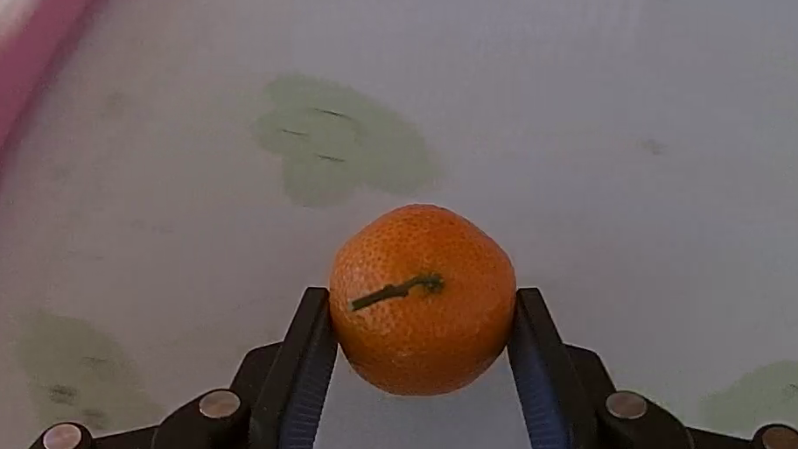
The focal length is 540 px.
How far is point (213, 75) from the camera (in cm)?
19.1
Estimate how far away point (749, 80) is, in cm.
17.7
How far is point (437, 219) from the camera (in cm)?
10.9
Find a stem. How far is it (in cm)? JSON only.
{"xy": [430, 284], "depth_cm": 10.0}
